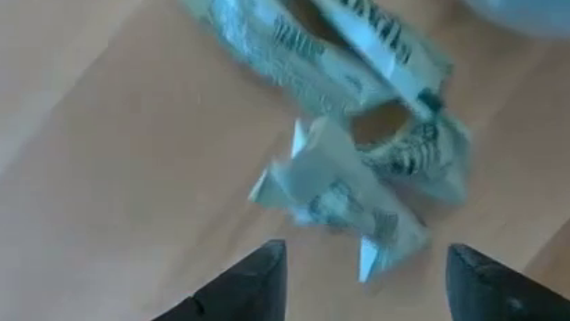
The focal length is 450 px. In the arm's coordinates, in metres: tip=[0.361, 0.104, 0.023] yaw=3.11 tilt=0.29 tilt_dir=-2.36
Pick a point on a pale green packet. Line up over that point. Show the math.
Pale green packet: pixel (321, 184)
Going straight down, the gripper lands at: (358, 251)
Offset right in the image ≈ -0.014 m
Offset up in the image ≈ 0.022 m
Image right, in the arm's axes = (cos(yaw), sin(yaw)) = (cos(3.11), sin(3.11)) = (-1.000, 0.032)
Image up, in the arm's axes = (-sin(yaw), cos(yaw)) = (-0.032, -1.000)
Move = offset right · image right + offset up · image up = -0.014 · (-1.000, 0.032) + 0.022 · (-0.032, -1.000) = (0.013, -0.022) m
New position = tip + move = (0.361, 0.104) + (0.013, -0.022) = (0.374, 0.082) m
Length of the move = √(0.013² + (-0.022)²) = 0.026 m
Already lined up (within 0.02 m)? 0.026 ≥ 0.02, so no
